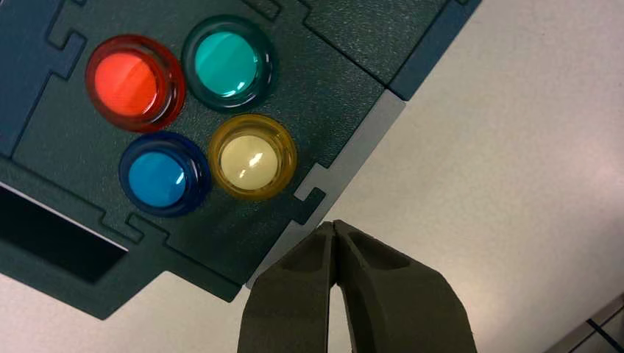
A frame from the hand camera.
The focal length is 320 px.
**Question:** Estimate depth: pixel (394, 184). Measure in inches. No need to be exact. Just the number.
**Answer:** 9

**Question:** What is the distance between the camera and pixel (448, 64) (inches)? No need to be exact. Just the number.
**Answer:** 8

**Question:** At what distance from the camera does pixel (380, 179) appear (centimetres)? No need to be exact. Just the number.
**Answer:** 22

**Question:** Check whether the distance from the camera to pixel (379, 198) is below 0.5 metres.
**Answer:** yes

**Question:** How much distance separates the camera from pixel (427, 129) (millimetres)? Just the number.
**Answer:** 213

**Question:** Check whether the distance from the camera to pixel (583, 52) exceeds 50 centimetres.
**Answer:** no

